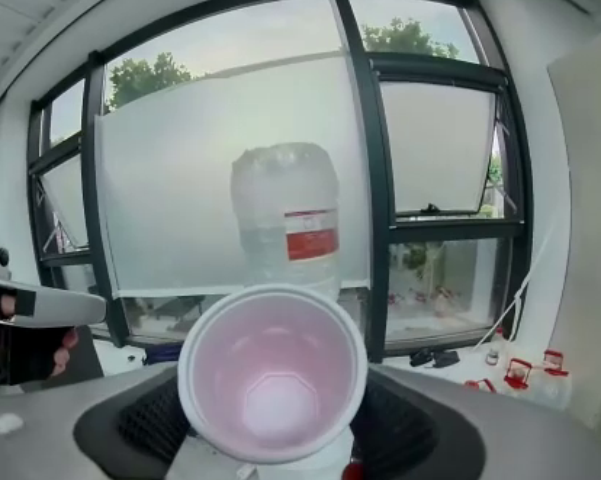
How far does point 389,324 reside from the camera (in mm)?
1199

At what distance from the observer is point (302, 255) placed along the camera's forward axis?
45.0 centimetres

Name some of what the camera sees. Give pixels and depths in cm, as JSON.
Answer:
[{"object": "cup", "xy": [273, 379], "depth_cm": 8.7}]

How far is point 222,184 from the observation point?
1.06 meters

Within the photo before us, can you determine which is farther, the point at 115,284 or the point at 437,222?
the point at 115,284

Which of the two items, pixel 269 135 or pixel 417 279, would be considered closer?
pixel 269 135

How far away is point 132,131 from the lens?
3.432ft

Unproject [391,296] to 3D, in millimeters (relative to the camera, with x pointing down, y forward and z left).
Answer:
(308, 1174, -509)

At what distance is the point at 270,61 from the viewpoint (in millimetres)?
979

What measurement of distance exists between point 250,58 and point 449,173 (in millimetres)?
1228

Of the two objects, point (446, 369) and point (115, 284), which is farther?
point (115, 284)

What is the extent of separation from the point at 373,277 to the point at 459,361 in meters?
0.67

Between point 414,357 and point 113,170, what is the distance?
6.853ft

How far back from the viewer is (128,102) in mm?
1035

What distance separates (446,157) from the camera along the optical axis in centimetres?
107.6

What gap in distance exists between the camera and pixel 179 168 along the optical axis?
1.06 meters

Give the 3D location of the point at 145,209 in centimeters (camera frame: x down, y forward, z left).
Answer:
(-19.3, 109.9, 90.1)

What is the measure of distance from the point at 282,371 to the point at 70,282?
2300 millimetres
